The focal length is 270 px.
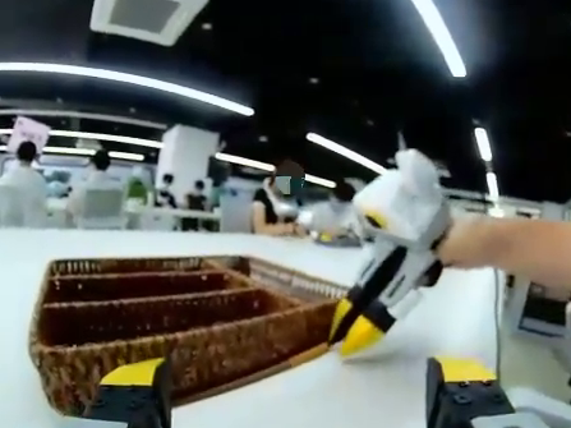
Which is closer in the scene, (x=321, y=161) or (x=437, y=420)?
(x=437, y=420)

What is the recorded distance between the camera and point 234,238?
1160mm

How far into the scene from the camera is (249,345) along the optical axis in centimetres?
19.7

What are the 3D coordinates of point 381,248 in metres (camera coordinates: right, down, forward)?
(0.104, 0.036, 0.279)

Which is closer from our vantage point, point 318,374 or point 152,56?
point 318,374

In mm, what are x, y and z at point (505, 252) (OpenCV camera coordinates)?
(230, 31, 212)

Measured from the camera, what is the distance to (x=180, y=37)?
214.2 cm

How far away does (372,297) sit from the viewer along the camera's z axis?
26.6 centimetres

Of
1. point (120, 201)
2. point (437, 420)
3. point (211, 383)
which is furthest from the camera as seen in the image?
point (120, 201)

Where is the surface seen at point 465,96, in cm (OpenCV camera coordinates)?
(221.1, -155.1, 259.5)

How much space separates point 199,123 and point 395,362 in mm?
4568

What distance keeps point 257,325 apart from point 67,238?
2.584 ft

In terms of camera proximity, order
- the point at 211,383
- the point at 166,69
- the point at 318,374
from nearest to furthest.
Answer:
1. the point at 211,383
2. the point at 318,374
3. the point at 166,69

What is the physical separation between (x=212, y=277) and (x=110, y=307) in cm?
17.6

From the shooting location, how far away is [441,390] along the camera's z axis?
0.072 meters

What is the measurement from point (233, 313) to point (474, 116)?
403.6 centimetres

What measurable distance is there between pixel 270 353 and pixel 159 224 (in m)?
2.547

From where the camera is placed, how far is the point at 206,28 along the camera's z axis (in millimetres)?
2074

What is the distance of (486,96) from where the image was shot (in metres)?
2.422

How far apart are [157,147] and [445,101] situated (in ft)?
14.830

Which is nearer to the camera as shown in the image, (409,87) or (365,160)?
(409,87)

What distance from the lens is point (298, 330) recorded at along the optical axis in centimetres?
23.7

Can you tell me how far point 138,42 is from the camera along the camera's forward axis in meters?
2.027
